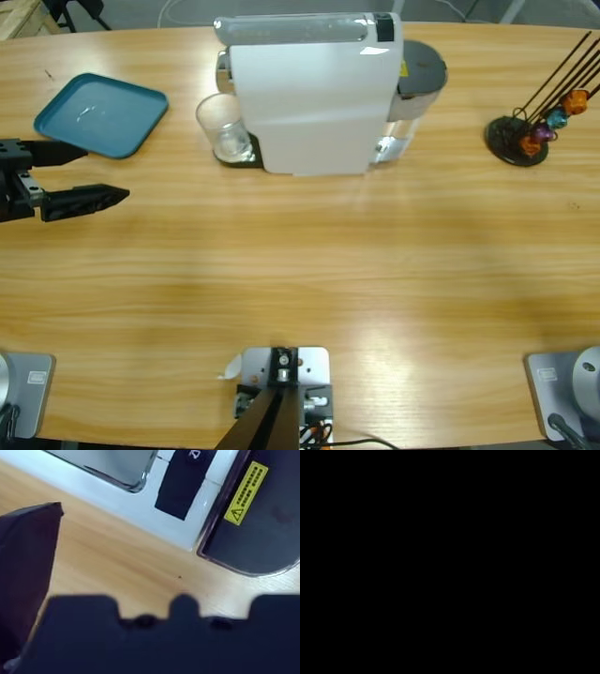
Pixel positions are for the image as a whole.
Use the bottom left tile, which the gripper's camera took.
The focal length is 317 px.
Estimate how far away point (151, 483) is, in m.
0.178
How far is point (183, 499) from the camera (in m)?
0.176
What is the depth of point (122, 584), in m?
0.422
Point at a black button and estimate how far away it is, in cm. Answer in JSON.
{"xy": [185, 472], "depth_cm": 17.2}
